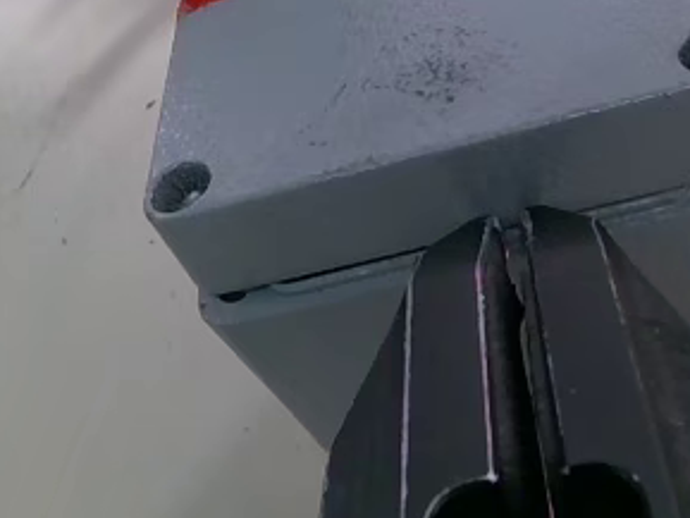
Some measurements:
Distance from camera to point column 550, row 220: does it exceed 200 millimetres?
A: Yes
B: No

B

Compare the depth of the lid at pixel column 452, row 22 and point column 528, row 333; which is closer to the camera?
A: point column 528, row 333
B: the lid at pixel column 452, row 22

A

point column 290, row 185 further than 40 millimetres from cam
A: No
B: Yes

B

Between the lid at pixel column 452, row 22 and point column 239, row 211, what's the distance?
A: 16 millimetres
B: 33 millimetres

B

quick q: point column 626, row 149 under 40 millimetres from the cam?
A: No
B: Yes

A

